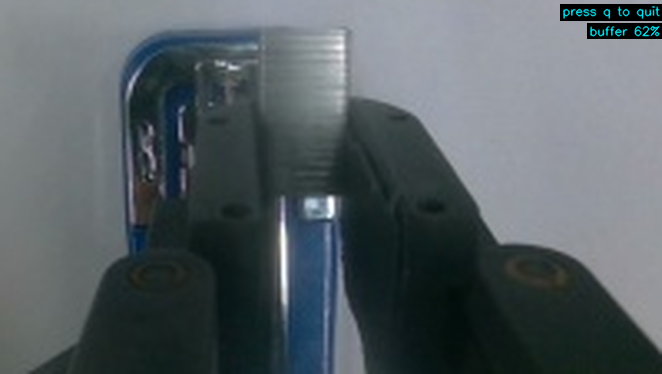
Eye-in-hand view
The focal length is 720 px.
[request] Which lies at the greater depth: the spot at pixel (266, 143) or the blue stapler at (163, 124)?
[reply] blue stapler at (163, 124)
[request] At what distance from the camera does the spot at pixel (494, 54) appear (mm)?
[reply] 205
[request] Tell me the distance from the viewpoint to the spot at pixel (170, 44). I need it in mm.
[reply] 178
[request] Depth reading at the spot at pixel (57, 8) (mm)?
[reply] 184
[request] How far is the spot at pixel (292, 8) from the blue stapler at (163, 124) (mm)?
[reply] 49
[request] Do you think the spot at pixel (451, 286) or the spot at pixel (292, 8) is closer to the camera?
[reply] spot at pixel (451, 286)
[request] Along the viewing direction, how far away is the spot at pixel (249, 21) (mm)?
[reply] 193
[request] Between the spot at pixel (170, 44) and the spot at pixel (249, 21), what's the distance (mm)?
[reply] 26
